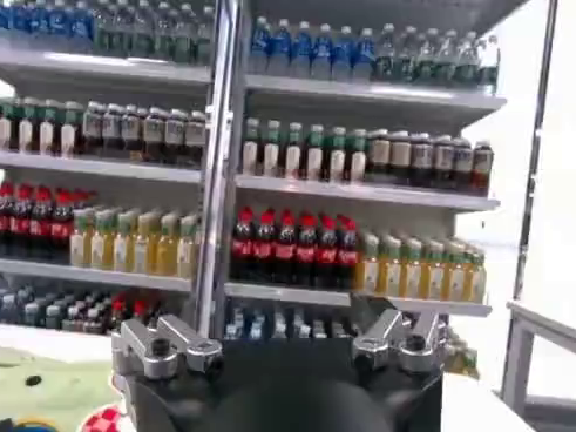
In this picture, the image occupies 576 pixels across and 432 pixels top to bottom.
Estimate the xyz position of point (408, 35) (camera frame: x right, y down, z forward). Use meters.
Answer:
(0.418, -0.625, 1.381)

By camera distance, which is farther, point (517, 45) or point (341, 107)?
point (517, 45)

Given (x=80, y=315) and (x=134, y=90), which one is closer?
(x=80, y=315)

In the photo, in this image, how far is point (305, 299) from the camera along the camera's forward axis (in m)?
1.277

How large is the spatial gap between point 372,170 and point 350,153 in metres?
0.098

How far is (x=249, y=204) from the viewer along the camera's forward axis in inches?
60.79

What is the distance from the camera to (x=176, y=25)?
1.335m

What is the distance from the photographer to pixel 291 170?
1331mm

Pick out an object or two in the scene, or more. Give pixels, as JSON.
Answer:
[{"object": "shirt", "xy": [15, 393]}]

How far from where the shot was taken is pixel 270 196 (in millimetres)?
1559

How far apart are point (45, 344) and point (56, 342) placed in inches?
0.57

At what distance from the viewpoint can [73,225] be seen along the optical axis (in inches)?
50.47

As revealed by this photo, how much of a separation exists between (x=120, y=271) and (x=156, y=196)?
39.4 cm

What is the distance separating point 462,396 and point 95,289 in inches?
54.60

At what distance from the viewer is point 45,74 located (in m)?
1.384

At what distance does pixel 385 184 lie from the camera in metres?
1.369

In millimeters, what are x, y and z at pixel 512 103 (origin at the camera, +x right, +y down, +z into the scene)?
(1029, -515, 1845)
